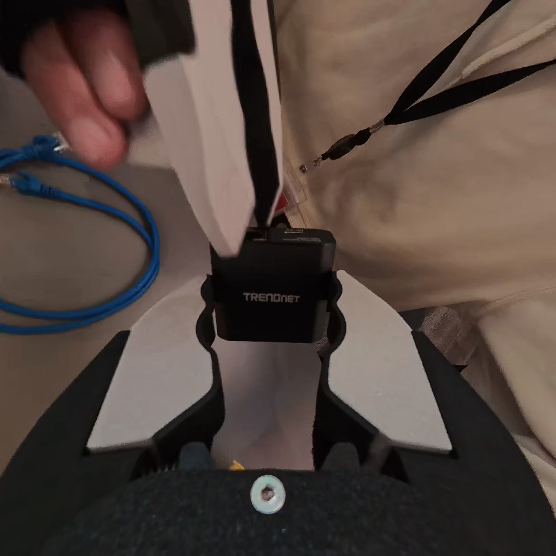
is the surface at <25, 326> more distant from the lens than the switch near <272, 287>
yes
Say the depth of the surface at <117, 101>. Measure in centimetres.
8.0 centimetres from the camera.
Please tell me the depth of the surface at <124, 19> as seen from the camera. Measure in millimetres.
It's about 78 millimetres away.
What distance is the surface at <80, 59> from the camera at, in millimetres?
Its depth is about 80 millimetres.
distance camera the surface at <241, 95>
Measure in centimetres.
It's about 12.4 centimetres away.
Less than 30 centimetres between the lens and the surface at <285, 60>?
no
